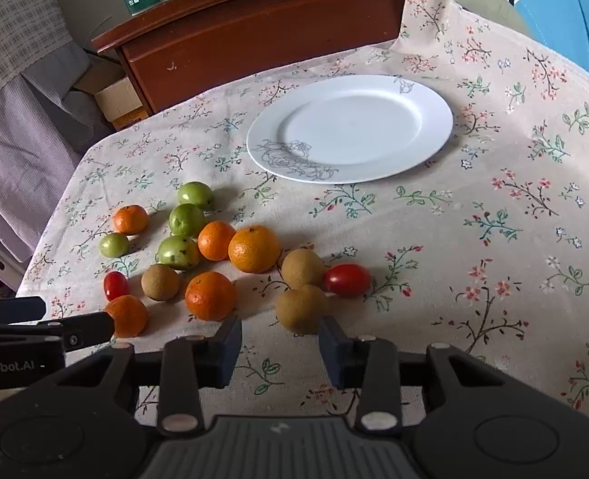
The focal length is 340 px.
Operator: From the camera's point of view, is the point at [432, 154] more than 60 cm away?
Robot: no
Operator: From the camera's point of view, is the brown fruit at [302, 309] more than 10 cm away?
Robot: yes
Operator: From the camera's point of view, is the red tomato at [347, 280] more than 9.6 cm away?
Robot: yes
Operator: From the camera's point of view, is the point at [51, 212] more than 30 cm away?
Robot: yes
Operator: From the camera's point of view, is the point at [395, 242] more than 10 cm away?
Robot: yes
Operator: From the camera's point of view, is the point at [506, 230] more than 10 cm away?
Robot: yes
